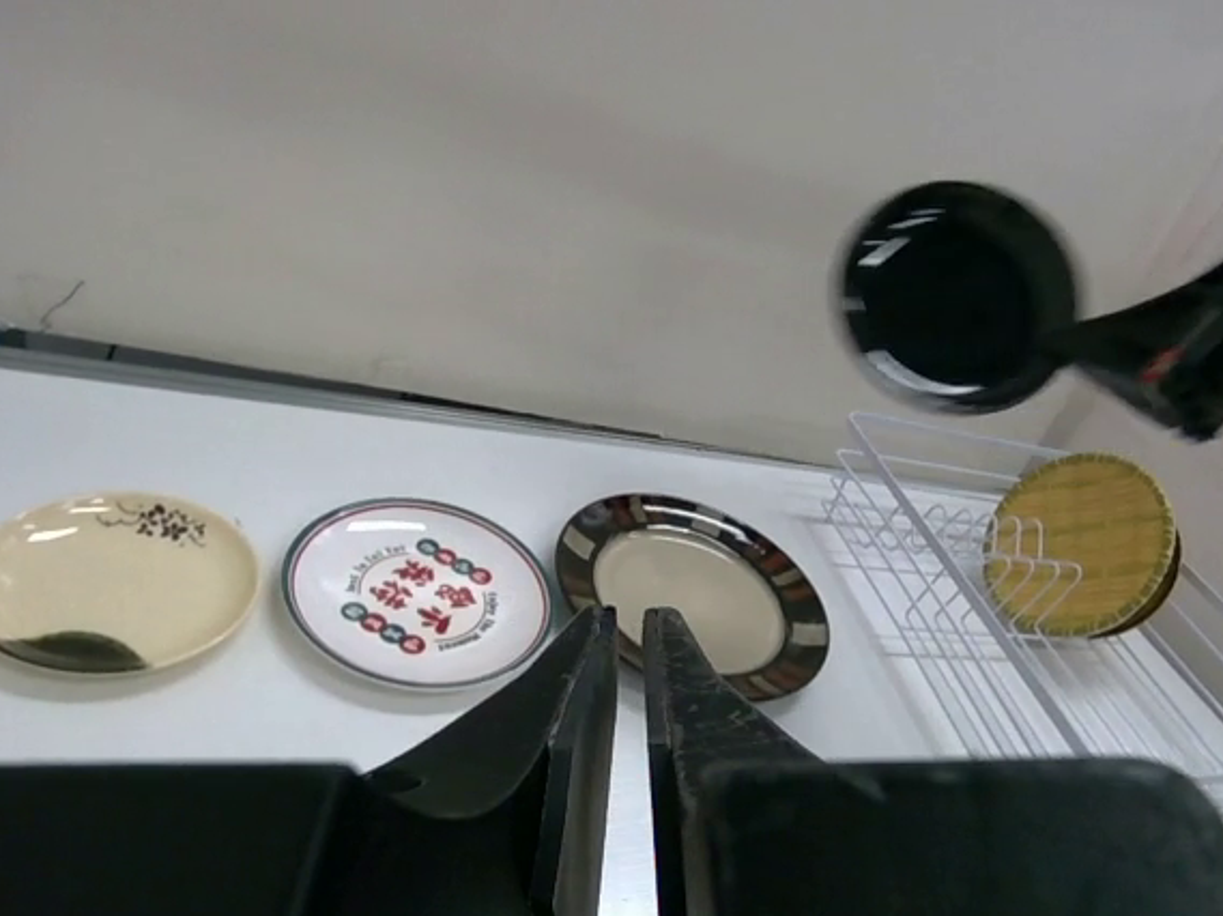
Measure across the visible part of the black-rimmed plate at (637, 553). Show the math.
Real size ≈ 22.1 cm
Opposite edges: (557, 551), (829, 632)
Size in pixels = √((829 − 557)² + (632 − 551)²) = 284 px
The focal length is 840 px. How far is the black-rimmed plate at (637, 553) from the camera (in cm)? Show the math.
Depth = focal length × real size / size in pixels = 840 × 22.1 / 284 = 65.4 cm
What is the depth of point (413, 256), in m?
0.691
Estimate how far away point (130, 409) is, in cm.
61.8
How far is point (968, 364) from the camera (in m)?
0.495
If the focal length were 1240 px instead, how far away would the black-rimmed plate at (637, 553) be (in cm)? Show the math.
Depth = focal length × real size / size in pixels = 1240 × 22.1 / 284 = 96.5 cm
